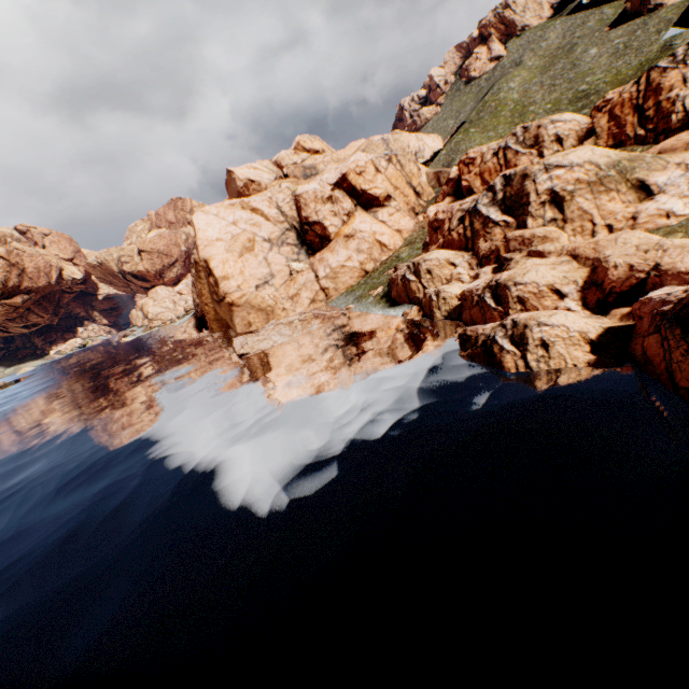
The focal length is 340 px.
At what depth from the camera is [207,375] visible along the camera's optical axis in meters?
34.1

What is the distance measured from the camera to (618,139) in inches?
1528

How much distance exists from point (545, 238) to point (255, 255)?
44.1 metres

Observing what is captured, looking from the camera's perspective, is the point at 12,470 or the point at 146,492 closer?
the point at 146,492

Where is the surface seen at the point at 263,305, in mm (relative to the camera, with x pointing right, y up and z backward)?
(-11620, 5618, -49250)

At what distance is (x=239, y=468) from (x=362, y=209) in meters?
53.8

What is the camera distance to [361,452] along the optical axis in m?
14.6

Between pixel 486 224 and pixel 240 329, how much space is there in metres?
35.8

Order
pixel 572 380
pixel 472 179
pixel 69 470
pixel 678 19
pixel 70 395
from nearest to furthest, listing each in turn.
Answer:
pixel 572 380 < pixel 69 470 < pixel 70 395 < pixel 472 179 < pixel 678 19

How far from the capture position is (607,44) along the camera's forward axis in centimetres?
7056

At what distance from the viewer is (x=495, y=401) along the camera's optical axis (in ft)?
49.4

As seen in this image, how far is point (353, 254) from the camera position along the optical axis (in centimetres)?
5191

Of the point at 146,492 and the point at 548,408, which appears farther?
the point at 146,492

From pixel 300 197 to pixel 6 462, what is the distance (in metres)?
50.4

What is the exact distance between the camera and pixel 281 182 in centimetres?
6550

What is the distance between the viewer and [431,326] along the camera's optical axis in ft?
89.3

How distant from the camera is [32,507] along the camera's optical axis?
19.0 m

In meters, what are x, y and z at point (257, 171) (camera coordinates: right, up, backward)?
(-18.87, 37.62, -75.00)

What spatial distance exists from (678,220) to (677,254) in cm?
867

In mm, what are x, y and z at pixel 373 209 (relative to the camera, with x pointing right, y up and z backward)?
(5002, 23691, -60406)

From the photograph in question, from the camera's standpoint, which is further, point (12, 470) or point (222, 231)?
point (222, 231)

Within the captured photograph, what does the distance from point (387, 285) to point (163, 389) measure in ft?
87.8

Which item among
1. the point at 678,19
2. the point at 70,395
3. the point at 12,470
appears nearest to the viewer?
the point at 12,470
